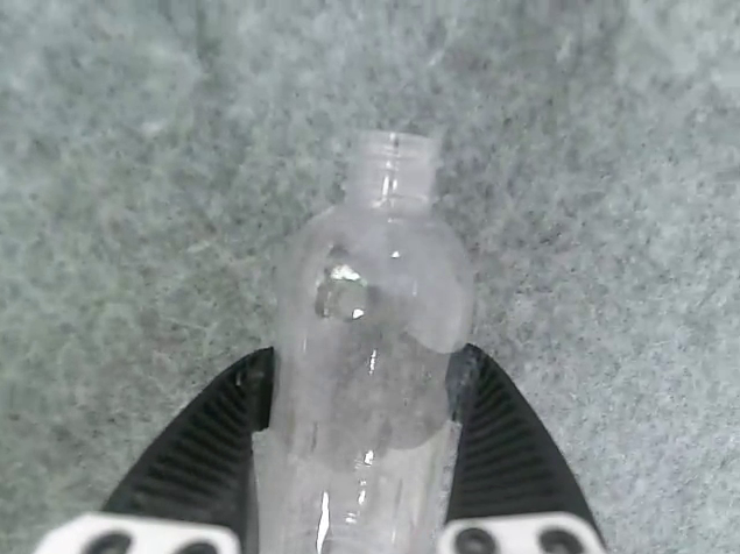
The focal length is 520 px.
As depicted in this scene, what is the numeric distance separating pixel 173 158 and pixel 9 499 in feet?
0.29

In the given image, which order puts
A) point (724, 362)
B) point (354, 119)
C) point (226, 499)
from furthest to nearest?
point (724, 362) > point (354, 119) > point (226, 499)

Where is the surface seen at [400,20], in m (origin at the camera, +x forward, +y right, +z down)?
(0.115, 0.007, -0.056)

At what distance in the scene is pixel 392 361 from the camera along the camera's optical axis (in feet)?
0.42

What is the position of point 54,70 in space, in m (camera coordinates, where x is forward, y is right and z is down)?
(0.103, -0.061, -0.040)

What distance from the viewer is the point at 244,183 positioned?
11.7cm

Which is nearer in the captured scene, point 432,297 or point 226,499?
point 226,499

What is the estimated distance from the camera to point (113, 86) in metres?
0.11

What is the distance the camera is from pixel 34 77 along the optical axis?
0.10 metres

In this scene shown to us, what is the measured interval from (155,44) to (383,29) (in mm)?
47

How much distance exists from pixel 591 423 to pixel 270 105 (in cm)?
12.9

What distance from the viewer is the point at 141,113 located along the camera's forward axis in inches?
4.27

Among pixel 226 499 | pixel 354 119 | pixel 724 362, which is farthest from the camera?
pixel 724 362

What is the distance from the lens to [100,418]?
124 millimetres

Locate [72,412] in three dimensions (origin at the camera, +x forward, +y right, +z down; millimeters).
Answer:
(122, -68, 31)

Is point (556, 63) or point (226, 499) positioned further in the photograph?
point (556, 63)

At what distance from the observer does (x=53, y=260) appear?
11.2cm

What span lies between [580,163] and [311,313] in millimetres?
79

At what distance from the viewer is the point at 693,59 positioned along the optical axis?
13.5 cm

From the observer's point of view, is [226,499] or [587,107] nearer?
[226,499]

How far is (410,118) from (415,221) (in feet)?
0.08

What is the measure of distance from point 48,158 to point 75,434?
63 millimetres

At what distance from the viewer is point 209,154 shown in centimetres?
11.4
